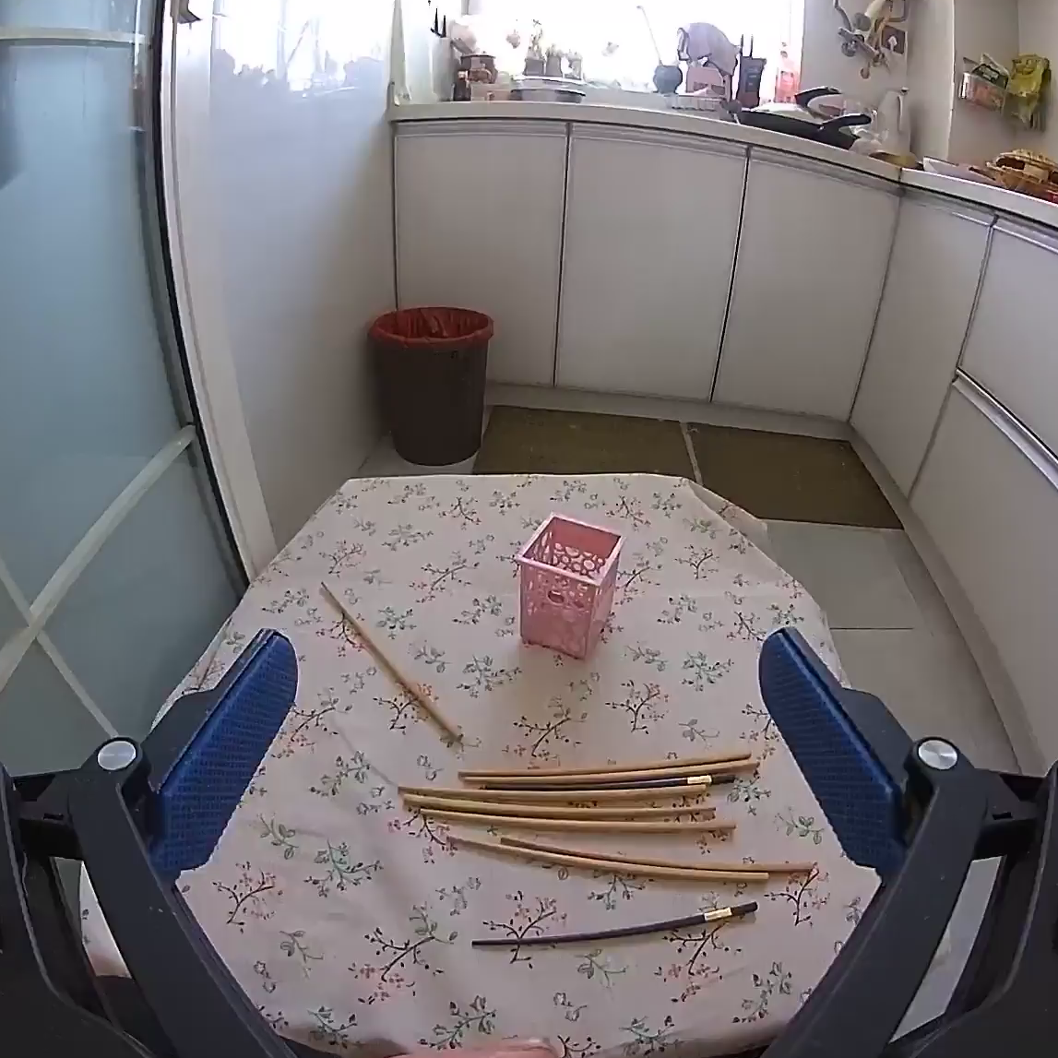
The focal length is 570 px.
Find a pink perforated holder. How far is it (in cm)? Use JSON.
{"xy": [564, 610], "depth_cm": 48.1}
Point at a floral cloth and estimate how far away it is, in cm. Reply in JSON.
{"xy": [344, 909], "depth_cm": 29.4}
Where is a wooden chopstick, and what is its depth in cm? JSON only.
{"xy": [421, 697], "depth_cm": 45.9}
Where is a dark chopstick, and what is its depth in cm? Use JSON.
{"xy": [739, 909], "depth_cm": 29.7}
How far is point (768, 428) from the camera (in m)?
1.448
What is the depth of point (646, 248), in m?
1.211
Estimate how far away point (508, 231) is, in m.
1.224
